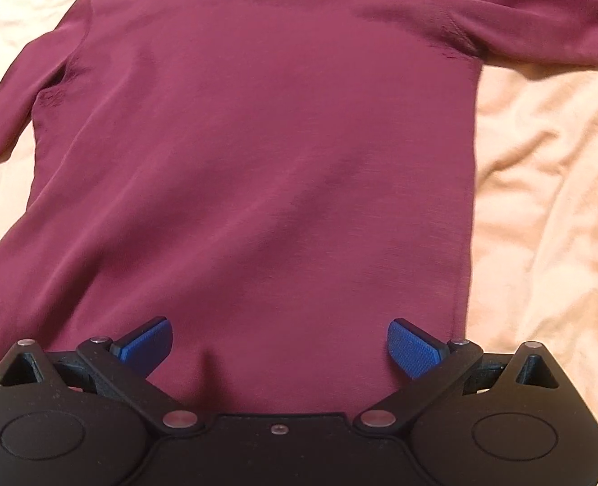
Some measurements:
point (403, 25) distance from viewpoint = 24.3 cm
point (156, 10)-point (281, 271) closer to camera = point (281, 271)
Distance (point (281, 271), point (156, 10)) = 32.5 cm
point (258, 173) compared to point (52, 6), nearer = point (258, 173)
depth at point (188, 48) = 26.9 cm
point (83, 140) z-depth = 25.5 cm
